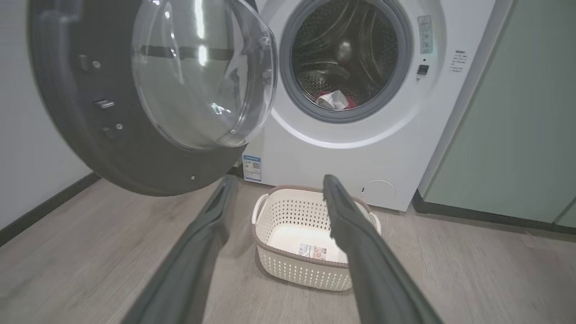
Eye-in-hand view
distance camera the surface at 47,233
27.3 inches
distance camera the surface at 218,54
15.1 inches
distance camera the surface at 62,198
32.2 inches
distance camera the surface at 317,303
20.5 inches
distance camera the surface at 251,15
16.6 inches
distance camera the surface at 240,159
32.8 inches
